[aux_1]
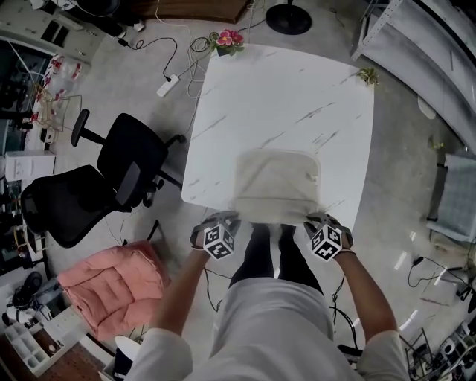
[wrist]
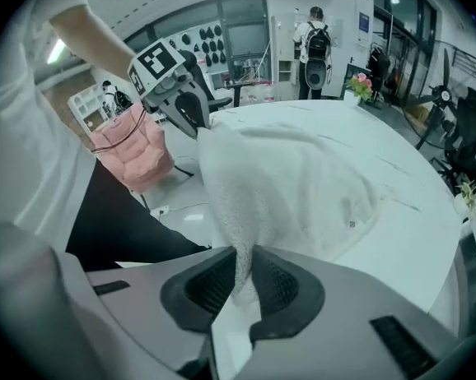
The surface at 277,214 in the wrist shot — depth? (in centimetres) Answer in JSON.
{"result_cm": 14}
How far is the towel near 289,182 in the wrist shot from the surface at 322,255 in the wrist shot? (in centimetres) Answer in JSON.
{"result_cm": 11}
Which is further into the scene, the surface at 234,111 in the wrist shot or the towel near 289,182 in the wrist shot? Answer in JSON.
{"result": "surface at 234,111 in the wrist shot"}
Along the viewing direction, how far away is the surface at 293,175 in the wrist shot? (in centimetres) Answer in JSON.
{"result_cm": 19}
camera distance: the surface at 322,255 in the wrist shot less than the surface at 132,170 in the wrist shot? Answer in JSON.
{"result": true}
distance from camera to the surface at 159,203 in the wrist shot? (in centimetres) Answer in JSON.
{"result_cm": 118}
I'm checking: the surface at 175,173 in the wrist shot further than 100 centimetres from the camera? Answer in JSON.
{"result": true}
